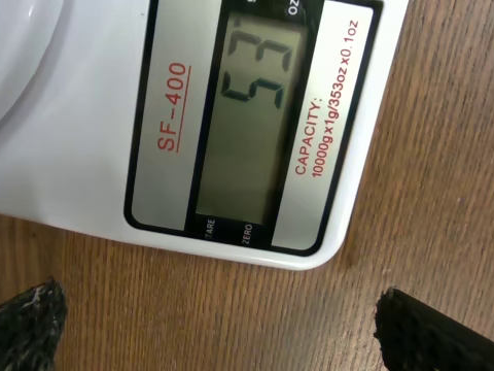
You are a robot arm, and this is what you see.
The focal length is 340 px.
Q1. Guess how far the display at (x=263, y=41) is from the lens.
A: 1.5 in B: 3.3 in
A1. B: 3.3 in

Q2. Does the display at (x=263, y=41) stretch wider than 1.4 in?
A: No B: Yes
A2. A: No

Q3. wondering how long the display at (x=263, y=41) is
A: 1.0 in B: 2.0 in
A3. B: 2.0 in

